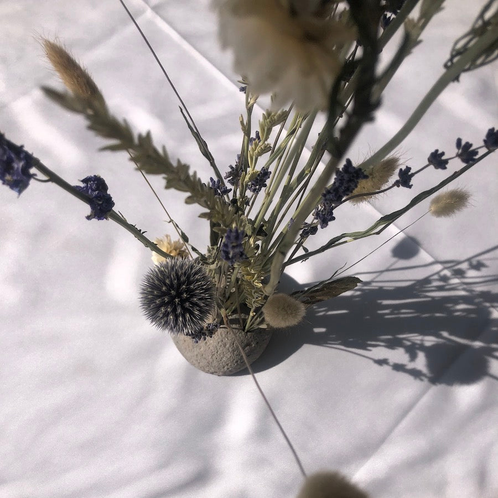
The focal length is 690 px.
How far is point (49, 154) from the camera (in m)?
0.646
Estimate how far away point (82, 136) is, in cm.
65.7
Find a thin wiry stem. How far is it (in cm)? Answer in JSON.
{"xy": [262, 393], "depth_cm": 34.4}
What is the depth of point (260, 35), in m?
0.274
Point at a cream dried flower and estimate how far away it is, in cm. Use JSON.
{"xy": [169, 248], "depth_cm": 51.7}
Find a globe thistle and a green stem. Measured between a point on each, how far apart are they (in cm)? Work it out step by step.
Globe thistle: pixel (178, 296), depth: about 44.1 cm
Green stem: pixel (390, 216), depth: about 38.8 cm
Gap across the image: about 13.3 cm
Depth gap = 44.1 - 38.8 = 5.3 cm
Straight-line distance = sqrt(gap across the image^2 + depth gap^2) = sqrt(13.3^2 + 5.3^2) = 14.3 cm
